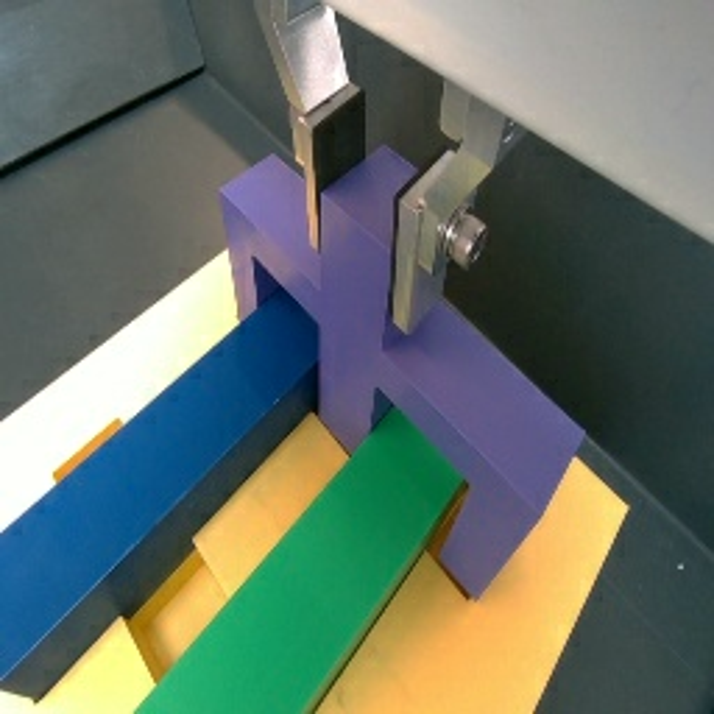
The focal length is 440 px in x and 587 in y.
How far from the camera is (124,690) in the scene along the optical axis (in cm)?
15.9

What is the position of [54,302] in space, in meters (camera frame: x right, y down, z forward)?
(-0.208, -0.029, 0.304)

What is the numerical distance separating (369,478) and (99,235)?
28.0 centimetres

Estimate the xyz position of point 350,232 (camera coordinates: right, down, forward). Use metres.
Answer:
(0.000, -0.029, 0.137)

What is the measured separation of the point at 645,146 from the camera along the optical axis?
0.201 feet

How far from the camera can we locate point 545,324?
27.8 cm

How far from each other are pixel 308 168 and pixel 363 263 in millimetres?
29

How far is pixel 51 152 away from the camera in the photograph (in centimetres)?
37.6

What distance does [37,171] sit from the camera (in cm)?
36.4

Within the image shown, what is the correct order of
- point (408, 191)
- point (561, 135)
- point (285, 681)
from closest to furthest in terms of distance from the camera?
point (561, 135), point (408, 191), point (285, 681)

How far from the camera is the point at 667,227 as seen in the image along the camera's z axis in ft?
0.709

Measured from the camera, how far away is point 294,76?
0.123 m

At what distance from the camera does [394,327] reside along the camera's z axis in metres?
0.150

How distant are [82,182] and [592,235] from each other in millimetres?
383

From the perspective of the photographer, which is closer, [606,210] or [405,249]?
[405,249]

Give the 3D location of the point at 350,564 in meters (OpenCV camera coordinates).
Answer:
(0.000, 0.056, 0.157)

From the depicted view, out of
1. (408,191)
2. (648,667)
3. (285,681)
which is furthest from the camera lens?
(648,667)

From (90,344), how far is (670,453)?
364 mm

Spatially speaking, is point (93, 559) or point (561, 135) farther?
point (93, 559)

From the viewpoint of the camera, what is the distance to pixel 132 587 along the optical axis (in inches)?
6.59

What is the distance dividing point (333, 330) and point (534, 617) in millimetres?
121

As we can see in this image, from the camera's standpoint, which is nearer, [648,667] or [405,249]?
[405,249]

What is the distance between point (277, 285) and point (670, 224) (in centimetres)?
19.7
